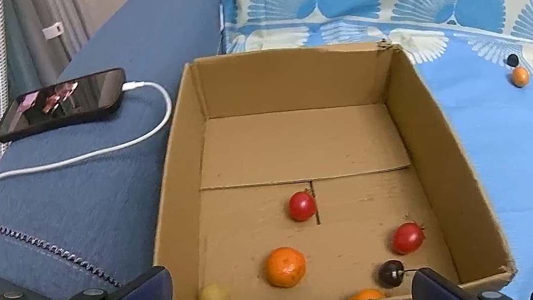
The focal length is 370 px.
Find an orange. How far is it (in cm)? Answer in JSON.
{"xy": [286, 265], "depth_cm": 33.6}
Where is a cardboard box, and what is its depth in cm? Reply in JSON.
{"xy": [347, 124], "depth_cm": 50.2}
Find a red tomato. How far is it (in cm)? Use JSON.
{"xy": [407, 238], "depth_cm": 35.6}
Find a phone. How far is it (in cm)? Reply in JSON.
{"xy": [91, 97], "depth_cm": 33.9}
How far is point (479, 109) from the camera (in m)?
0.55
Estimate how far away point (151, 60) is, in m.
0.43
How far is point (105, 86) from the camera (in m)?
0.35
